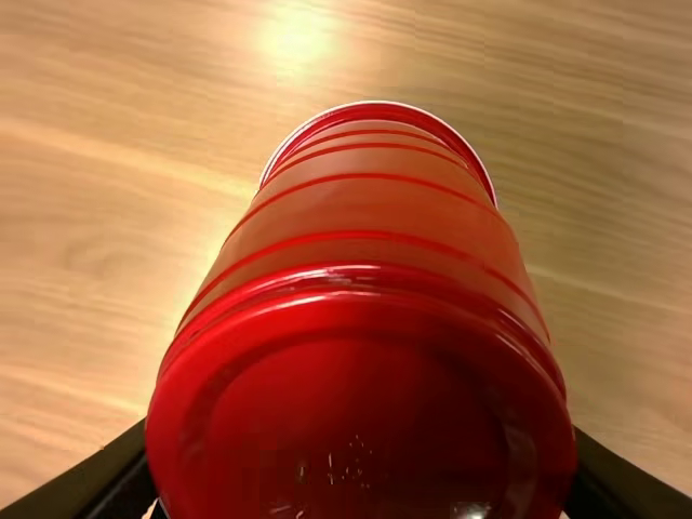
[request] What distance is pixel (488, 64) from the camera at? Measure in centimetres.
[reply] 26.0 cm.
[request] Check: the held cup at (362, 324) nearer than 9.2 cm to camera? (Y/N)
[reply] Y.
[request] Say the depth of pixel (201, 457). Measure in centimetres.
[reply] 6.2 cm.
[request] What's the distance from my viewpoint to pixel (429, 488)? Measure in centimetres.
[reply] 6.4 cm.
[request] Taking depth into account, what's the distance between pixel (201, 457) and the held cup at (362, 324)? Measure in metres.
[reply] 0.034 m.
